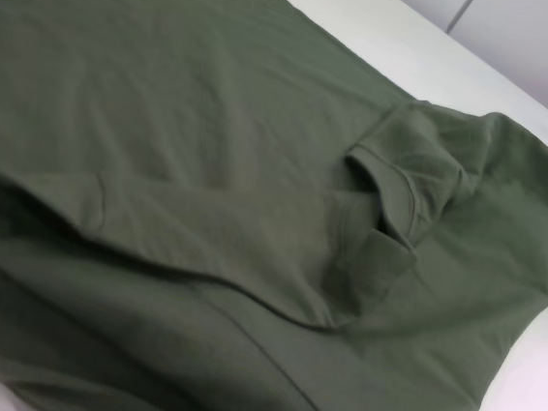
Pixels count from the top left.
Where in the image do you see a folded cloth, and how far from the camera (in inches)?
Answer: 194,171, 13 in
